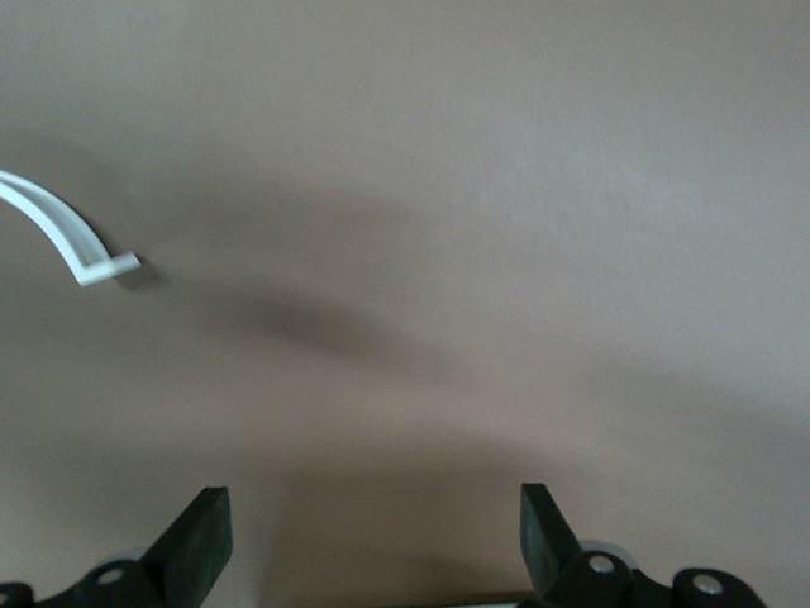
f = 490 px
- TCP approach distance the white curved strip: 0.125m
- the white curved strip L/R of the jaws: left
